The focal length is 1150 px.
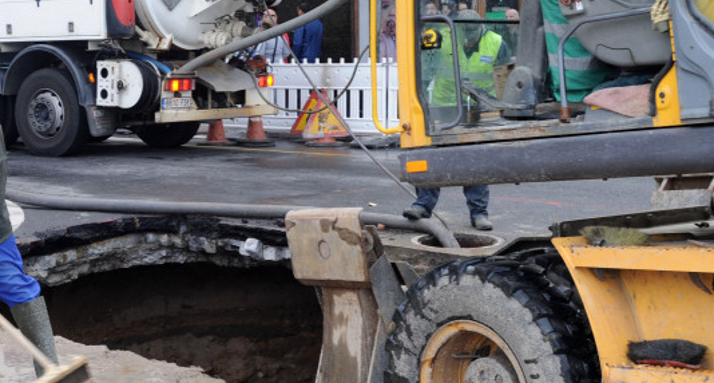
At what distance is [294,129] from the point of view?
16358mm

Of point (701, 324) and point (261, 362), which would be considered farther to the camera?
point (261, 362)

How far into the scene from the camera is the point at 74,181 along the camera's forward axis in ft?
37.7

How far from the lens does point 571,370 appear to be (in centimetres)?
426

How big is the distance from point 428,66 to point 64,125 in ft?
32.2

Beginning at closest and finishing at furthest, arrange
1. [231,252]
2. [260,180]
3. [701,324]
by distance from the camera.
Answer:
[701,324] < [231,252] < [260,180]

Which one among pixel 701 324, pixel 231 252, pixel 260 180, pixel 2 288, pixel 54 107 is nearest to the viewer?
pixel 701 324

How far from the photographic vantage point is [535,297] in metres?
4.39

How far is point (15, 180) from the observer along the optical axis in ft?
37.8

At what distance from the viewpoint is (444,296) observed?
4.67m

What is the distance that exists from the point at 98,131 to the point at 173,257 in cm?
507

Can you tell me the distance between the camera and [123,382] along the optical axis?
5.43 meters

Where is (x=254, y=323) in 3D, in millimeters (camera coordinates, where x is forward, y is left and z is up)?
(9506, 847, -1090)

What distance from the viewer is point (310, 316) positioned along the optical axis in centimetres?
934

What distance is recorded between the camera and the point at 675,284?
4130mm

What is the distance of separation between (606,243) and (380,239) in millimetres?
1611

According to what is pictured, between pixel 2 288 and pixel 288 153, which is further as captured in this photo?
pixel 288 153

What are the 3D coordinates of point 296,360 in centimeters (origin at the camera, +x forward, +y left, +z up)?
(918, 49, -135)

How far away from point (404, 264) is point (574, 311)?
1.23m

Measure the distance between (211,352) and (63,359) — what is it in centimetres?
380

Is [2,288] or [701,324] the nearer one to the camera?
[701,324]

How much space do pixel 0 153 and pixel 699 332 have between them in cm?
292

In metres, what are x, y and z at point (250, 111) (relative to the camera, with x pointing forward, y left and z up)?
(14.40, 1.33, 1.00)
